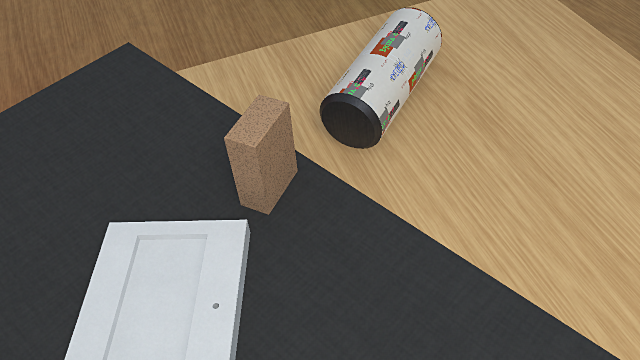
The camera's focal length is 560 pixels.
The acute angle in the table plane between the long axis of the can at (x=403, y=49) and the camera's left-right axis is 61 degrees.
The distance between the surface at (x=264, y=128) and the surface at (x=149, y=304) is 132 mm.
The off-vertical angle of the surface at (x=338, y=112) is 0 degrees.
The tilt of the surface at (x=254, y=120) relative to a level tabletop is 0 degrees.
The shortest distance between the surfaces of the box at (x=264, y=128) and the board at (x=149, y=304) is 19 mm.
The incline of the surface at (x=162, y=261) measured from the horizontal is 0 degrees.
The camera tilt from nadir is 42 degrees.
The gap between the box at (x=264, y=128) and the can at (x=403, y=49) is 39 mm.
